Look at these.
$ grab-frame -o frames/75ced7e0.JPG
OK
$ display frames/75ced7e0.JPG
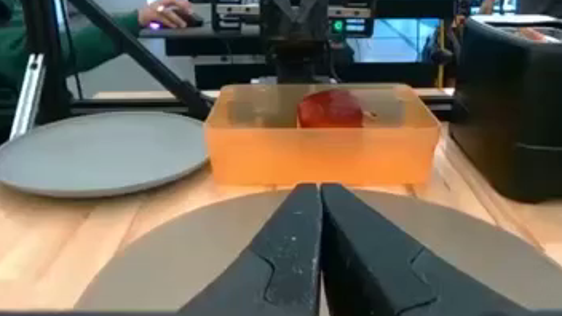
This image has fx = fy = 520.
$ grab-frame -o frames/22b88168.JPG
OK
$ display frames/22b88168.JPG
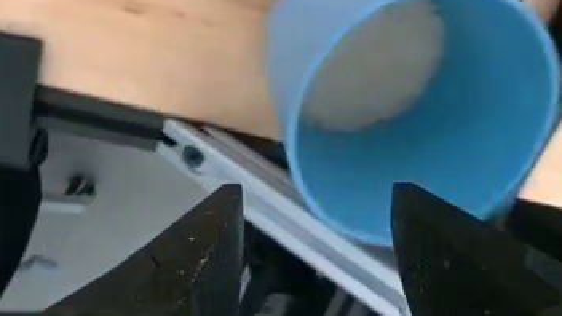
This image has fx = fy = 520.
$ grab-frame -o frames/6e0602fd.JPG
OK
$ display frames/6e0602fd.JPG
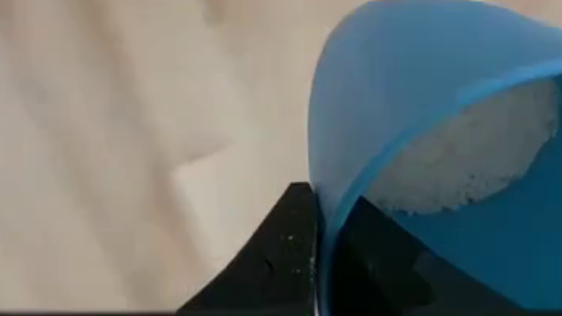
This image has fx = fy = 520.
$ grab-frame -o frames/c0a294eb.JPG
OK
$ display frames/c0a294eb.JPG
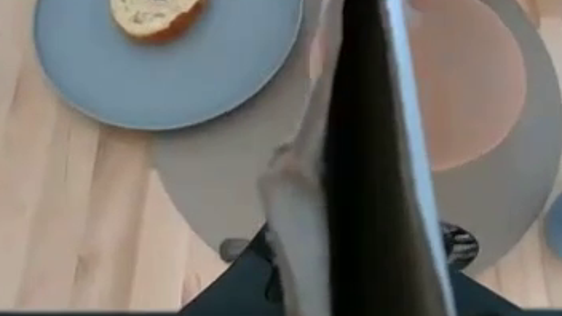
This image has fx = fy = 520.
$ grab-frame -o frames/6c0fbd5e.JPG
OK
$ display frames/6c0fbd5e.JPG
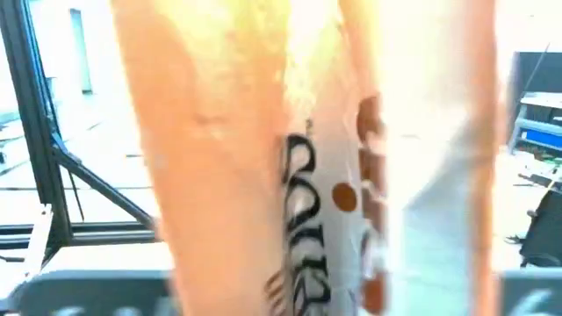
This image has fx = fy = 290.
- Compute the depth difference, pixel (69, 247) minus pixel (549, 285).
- About 23.1 inches.
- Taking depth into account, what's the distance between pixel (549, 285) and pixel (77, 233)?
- About 31.5 inches.
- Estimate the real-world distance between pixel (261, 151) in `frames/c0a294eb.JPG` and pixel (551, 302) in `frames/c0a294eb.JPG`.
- About 10.4 inches.
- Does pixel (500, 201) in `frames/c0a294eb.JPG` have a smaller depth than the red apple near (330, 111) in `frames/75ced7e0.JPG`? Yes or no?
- Yes.
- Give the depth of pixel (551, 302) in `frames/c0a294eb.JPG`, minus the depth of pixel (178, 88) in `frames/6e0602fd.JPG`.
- 6.9 inches.
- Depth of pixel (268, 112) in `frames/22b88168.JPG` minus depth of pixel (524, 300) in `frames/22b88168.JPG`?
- About 6.9 inches.
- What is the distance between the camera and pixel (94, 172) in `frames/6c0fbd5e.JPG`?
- About 23.3 inches.
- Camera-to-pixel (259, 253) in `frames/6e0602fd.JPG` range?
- About 2.9 inches.
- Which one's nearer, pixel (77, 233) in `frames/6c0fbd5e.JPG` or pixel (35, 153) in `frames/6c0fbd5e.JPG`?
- Pixel (35, 153) in `frames/6c0fbd5e.JPG`.
